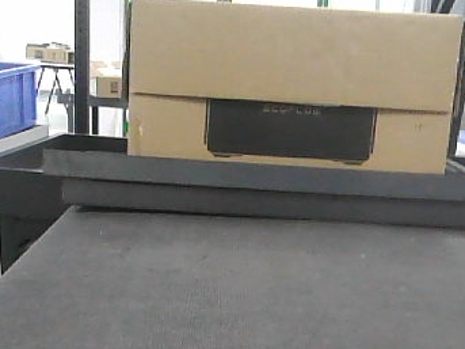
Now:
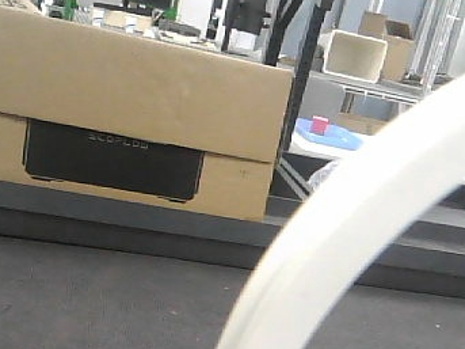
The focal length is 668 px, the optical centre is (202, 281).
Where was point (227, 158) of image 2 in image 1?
[400, 113]
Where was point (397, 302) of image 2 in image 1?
out of view
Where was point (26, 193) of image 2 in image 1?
[211, 168]
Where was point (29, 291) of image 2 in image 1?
[221, 246]
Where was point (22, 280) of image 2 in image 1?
[213, 240]
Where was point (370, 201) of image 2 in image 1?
out of view
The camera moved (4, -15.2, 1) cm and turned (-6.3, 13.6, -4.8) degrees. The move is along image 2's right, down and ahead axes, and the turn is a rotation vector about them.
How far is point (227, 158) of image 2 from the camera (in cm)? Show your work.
Match in image 1: (400, 113)
Lens distortion: small
Corrected for the turn = (400, 113) rotated by (6.3, -13.6, 4.8) degrees = (256, 52)
Shift in y = 52 − 158 = -106 px
Pixels from centre = 52 − 281 = -229 px
Depth = (focal length × move down − pixels from centre × move ahead) ÷ shift = (668 × (-15.2) − (-229) × 1) ÷ (-106) = (-10153.6 − (-229)) ÷ (-106) = -9924.6 ÷ (-106) = 93.6 cm
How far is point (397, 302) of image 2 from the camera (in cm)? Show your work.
Match in image 1: out of view, so can't triangulate
Depth by eye ≈ 100.9 cm
